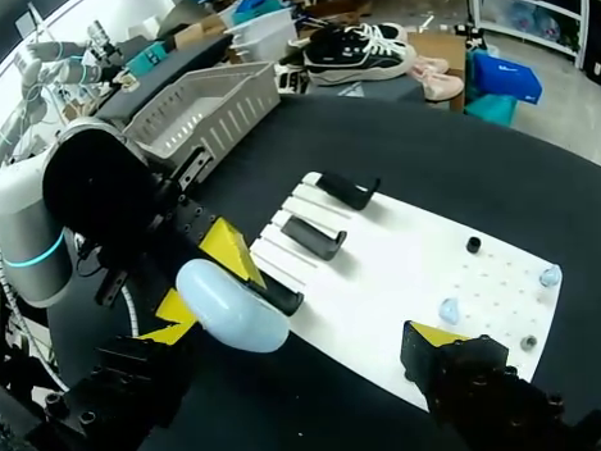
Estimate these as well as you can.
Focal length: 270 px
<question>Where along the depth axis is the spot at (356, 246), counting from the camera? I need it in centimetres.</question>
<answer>24.6 centimetres</answer>
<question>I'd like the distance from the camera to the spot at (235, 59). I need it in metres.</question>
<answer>1.500 metres</answer>
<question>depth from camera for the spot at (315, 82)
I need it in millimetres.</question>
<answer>661 millimetres</answer>
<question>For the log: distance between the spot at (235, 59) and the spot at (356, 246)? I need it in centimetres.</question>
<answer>174.4 centimetres</answer>
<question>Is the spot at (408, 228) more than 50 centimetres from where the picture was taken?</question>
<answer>no</answer>
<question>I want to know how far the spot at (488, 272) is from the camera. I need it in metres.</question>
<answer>0.187 metres</answer>
